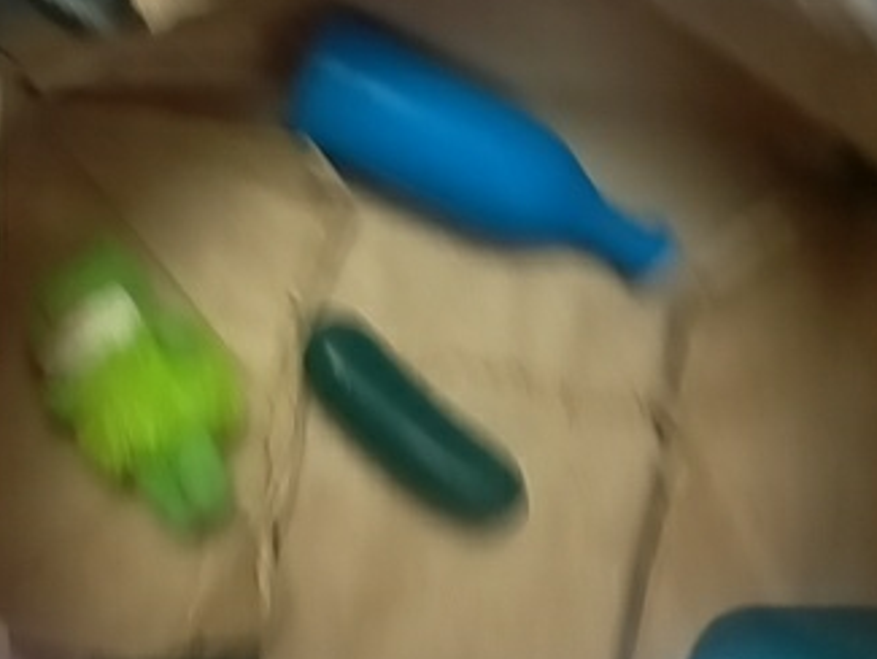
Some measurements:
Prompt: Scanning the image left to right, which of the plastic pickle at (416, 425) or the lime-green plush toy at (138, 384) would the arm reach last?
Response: the plastic pickle

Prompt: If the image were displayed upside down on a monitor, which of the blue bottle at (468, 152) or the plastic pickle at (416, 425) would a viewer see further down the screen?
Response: the blue bottle

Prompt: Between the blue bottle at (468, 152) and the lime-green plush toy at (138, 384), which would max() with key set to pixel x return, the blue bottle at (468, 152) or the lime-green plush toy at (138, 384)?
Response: the blue bottle

